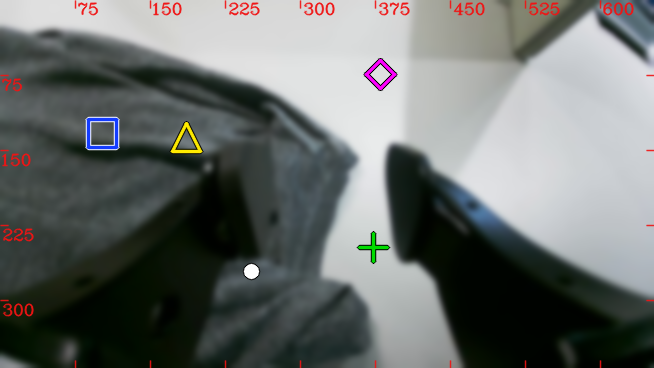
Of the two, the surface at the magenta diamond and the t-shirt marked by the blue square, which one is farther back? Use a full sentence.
As for the surface at the magenta diamond and the t-shirt marked by the blue square, the farther away is the surface at the magenta diamond.

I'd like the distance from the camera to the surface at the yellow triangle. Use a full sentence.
Measured from the camera, the surface at the yellow triangle is 22.3 cm away.

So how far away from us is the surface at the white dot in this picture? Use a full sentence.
From the lens, the surface at the white dot is about 19.2 cm away.

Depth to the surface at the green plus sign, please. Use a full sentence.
The distance from the camera to the surface at the green plus sign is 23.9 cm.

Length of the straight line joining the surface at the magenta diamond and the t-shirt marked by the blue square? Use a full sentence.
Taking depth into account, the surface at the magenta diamond and the t-shirt marked by the blue square are 25.7 cm apart.

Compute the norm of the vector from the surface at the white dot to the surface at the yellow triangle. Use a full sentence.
The surface at the white dot and the surface at the yellow triangle sit about 11.8 cm from each other.

